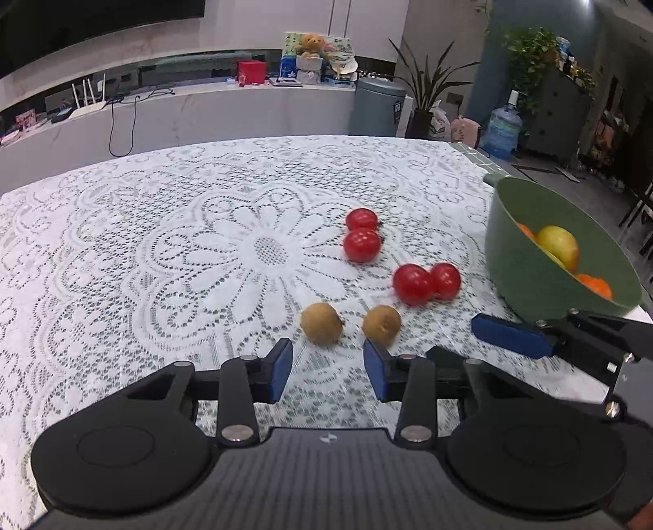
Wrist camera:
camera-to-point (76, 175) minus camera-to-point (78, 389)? around 193 mm
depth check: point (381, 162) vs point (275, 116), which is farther point (275, 116)
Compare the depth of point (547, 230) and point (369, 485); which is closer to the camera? point (369, 485)
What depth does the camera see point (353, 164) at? around 423 mm
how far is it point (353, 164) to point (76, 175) around 441 mm
